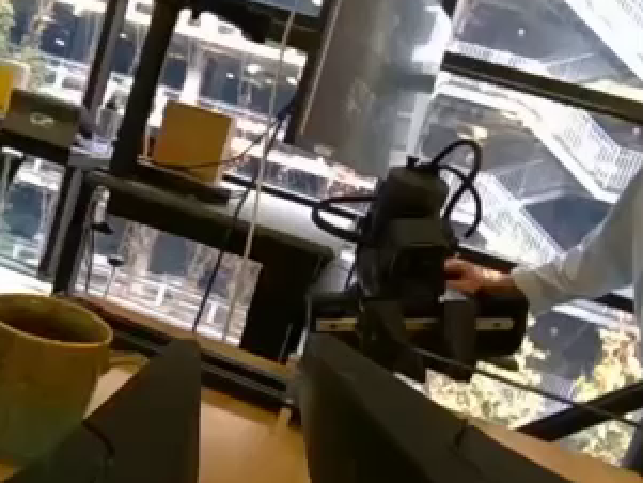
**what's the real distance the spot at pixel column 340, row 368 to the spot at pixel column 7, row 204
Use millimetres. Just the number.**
3584

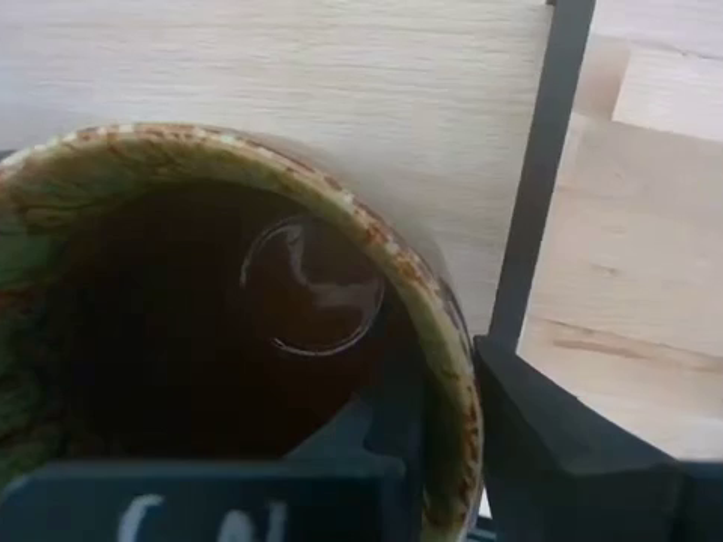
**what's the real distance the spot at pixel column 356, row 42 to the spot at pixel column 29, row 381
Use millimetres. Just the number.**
147

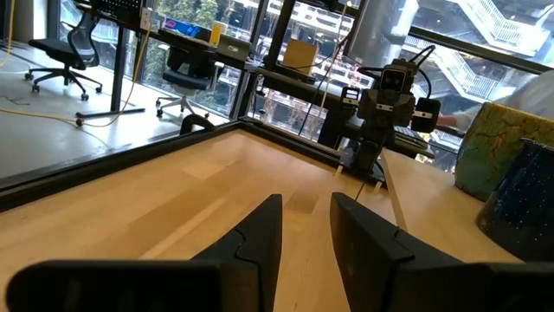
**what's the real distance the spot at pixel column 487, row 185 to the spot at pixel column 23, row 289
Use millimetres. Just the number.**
428

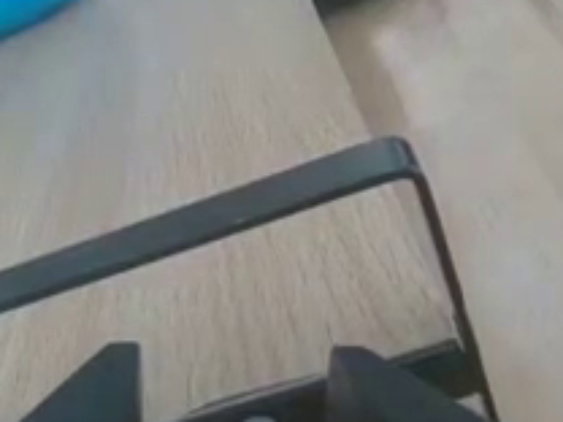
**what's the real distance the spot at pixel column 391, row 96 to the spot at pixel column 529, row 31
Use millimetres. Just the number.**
92

